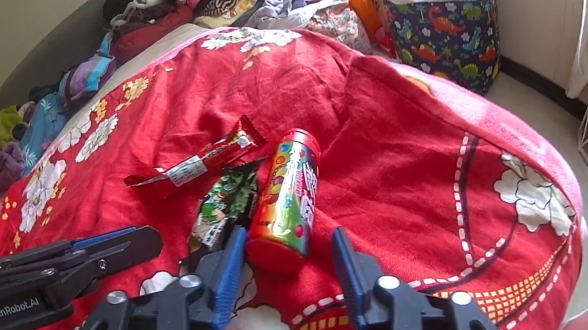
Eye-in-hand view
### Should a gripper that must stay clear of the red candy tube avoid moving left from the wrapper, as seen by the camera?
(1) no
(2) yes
(1)

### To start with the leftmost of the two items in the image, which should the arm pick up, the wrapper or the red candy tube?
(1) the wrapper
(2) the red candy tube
(1)

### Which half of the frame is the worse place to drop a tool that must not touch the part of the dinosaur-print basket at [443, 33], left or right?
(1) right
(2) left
(1)

